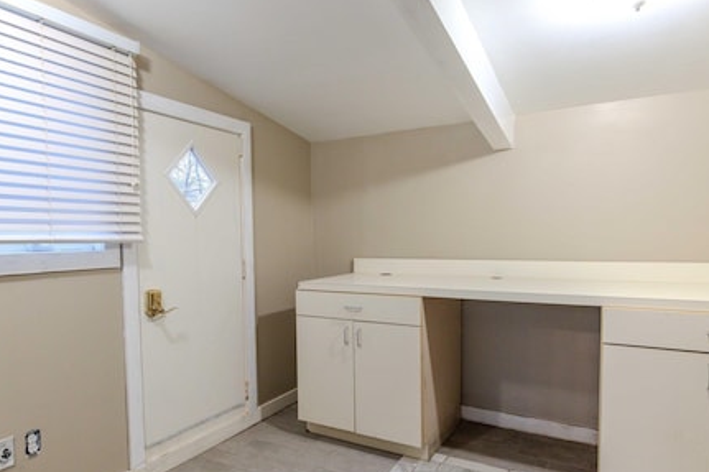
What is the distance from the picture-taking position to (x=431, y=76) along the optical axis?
8.28 ft

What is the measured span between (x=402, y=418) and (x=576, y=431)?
108 cm

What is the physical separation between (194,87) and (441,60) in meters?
1.39

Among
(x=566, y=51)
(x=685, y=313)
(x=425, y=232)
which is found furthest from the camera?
(x=425, y=232)

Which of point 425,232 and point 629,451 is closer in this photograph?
point 629,451

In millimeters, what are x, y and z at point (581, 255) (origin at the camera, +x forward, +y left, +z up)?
(2716, -1255, -121)

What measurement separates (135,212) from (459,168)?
6.41 feet

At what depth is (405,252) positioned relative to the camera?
10.6 ft

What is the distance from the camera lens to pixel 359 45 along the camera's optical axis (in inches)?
88.3

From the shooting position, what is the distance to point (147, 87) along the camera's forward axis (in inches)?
89.3

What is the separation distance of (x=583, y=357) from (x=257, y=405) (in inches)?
78.6

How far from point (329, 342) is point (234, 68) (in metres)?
1.60

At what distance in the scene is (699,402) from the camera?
1.86m

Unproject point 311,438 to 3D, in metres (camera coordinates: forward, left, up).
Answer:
(2.69, 0.27, -1.23)

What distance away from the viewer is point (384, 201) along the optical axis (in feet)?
10.8

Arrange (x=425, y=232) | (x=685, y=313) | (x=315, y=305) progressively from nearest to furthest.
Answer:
(x=685, y=313) → (x=315, y=305) → (x=425, y=232)

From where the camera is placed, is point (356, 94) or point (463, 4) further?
point (356, 94)

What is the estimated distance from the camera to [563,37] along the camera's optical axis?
2.13 m

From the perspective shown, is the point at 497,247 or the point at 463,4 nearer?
the point at 463,4

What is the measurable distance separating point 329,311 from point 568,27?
5.67 feet

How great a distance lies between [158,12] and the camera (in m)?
2.03

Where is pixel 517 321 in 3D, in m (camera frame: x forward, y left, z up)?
(2.89, -0.98, -0.53)

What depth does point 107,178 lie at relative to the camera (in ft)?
6.66
